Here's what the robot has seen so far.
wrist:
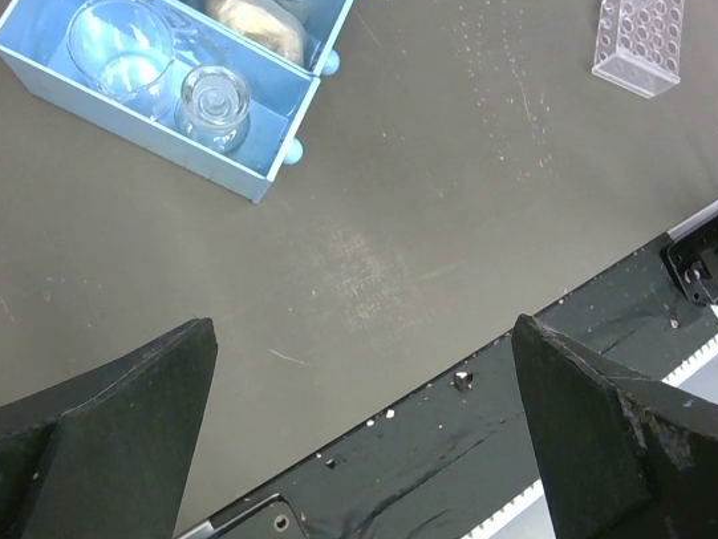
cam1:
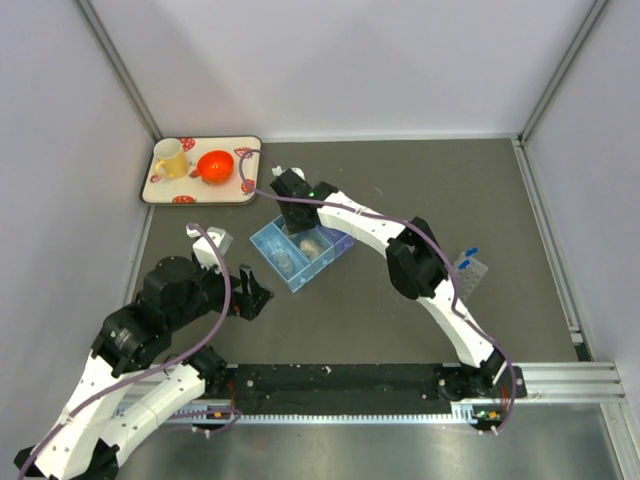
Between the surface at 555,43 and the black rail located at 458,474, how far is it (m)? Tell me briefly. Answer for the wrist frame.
approx 0.405 meters
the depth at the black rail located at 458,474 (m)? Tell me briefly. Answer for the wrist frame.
0.405 meters from the camera.
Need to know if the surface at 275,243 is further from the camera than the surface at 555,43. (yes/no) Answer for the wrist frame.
no
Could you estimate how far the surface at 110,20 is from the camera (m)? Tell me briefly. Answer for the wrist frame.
0.310 meters from the camera.
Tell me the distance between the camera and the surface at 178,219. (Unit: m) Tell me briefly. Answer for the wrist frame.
Somewhere near 0.362 meters.
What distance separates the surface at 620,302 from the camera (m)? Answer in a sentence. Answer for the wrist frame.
It's 0.480 meters away.
